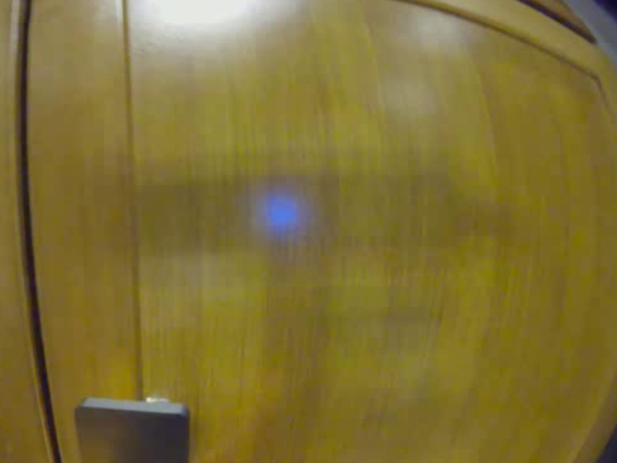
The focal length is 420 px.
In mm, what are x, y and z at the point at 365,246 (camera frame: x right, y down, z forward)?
(19, 5, 135)

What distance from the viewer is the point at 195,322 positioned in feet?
0.41

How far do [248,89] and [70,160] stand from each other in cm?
6.3

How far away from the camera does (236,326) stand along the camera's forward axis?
0.13m

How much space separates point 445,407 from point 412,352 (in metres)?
0.04

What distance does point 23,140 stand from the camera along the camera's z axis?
10.8 cm

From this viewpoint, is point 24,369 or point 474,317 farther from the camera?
point 474,317

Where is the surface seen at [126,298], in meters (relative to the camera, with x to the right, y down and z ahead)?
(-0.058, 0.024, 0.118)

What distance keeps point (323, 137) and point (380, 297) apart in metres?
0.06

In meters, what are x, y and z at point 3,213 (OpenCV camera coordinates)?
(-0.097, -0.012, 0.106)

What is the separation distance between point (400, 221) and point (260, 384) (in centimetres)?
8.0

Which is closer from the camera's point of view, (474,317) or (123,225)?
(123,225)

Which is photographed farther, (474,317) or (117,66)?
(474,317)

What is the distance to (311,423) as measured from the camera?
0.14 metres

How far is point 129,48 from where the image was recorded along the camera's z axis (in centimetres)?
11.4

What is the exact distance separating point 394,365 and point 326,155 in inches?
3.34

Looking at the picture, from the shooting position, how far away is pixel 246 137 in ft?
0.41

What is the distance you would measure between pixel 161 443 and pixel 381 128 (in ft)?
0.42

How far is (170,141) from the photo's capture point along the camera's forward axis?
11.9cm

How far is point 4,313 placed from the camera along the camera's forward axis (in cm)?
10.7

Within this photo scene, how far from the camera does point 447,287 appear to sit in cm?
14.3
